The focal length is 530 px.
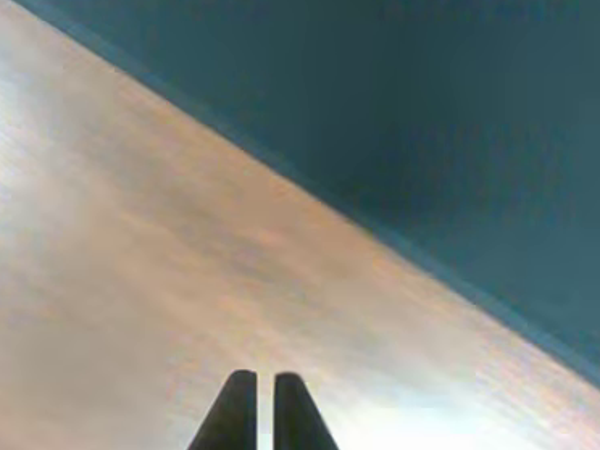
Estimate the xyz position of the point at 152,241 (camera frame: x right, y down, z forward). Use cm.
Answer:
(-5.5, 0.6, 19.3)

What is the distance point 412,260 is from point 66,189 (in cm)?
13.0

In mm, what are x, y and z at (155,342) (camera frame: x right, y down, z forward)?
(-56, 45, 200)

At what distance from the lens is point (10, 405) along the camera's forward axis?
20.8cm

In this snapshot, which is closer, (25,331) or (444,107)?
(444,107)

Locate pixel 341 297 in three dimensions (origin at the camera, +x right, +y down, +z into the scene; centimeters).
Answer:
(1.5, 2.6, 19.3)

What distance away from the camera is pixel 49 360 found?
8.03 inches

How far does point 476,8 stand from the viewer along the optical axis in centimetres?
17.3

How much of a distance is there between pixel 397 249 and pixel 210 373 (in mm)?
85

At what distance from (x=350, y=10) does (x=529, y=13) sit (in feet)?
0.189

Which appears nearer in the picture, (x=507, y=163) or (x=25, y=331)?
(x=507, y=163)

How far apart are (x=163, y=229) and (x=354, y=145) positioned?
7.6 centimetres

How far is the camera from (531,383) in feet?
0.640

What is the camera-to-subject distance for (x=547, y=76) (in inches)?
6.90

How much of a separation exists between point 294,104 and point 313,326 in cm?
8.1

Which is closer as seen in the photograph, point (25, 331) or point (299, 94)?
point (299, 94)

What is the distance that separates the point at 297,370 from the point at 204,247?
0.190 feet

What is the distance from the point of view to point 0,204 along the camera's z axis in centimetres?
19.3

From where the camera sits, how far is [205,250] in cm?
19.3

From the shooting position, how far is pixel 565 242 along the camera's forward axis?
186 mm

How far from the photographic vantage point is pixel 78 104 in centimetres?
18.5
